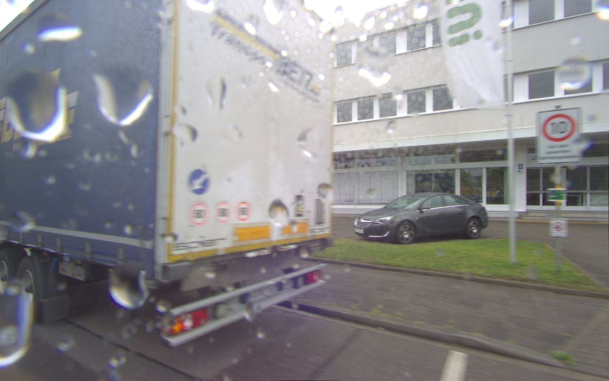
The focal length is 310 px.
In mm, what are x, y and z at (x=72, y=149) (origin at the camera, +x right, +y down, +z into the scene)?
(-2218, -429, 2973)

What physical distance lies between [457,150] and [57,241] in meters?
18.3

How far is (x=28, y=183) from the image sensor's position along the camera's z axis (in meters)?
3.63

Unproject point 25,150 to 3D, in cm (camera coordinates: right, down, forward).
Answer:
(-333, -52, 371)

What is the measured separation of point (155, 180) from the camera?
7.48ft

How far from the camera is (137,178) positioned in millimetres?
2392

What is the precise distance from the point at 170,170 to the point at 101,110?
112cm

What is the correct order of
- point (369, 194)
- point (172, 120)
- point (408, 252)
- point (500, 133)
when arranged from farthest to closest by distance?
point (369, 194) → point (500, 133) → point (408, 252) → point (172, 120)

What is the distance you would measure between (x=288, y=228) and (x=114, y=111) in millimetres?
1943

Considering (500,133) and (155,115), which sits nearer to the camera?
(155,115)

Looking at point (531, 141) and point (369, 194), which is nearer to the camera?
point (531, 141)

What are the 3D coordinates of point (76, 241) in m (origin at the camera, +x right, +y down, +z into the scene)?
(-2.10, 0.40, 2.87)

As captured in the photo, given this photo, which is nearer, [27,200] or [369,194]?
[27,200]

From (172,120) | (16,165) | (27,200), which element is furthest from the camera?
(16,165)

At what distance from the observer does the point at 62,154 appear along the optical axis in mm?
3122

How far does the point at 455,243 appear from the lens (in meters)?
8.60

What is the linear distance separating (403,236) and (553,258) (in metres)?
3.36

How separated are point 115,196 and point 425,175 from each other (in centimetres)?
2726

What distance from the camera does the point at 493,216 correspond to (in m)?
16.5

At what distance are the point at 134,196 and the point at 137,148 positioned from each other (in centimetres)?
35

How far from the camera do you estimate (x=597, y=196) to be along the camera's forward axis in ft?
49.6

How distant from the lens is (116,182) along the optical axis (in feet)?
8.28

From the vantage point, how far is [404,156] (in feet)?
61.8
